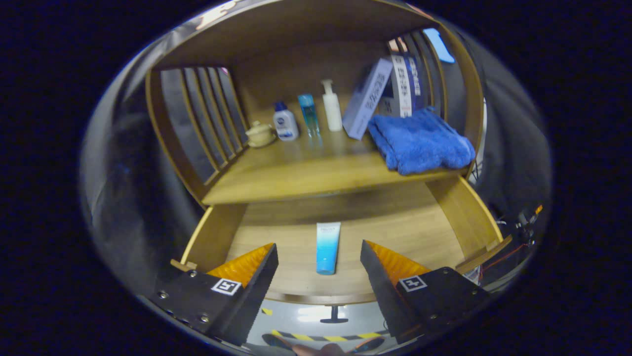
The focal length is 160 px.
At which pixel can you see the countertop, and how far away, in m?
(306, 175), 0.283 m

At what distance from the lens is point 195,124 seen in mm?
250

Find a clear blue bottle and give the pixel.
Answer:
(308, 113)

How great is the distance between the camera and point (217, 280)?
0.062 m

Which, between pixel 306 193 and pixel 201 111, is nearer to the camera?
pixel 306 193

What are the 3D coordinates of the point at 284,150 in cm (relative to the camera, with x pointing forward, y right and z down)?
(39.9, -9.2, -10.0)

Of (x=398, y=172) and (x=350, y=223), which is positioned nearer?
(x=398, y=172)

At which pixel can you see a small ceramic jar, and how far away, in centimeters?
(259,134), 41.6 centimeters

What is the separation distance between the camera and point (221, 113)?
1.125ft

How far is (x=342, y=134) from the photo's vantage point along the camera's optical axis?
43.2 centimetres

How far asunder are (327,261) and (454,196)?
27.7 cm

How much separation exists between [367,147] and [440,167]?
166 mm

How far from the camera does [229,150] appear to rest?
0.391 metres

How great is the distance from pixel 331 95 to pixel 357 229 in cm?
39.8

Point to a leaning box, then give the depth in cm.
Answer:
[367,99], 30.2 cm

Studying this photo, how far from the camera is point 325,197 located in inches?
15.36

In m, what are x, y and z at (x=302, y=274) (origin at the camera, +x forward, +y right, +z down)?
(0.238, -0.030, 0.177)

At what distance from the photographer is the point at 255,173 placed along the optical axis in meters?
0.323

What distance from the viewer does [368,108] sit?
0.315 meters

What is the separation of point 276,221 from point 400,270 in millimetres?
310

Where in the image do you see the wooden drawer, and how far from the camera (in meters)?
(447,225), 0.248 meters

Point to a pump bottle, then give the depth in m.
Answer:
(332, 107), 0.414 m

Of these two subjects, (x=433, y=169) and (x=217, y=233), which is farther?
(x=217, y=233)
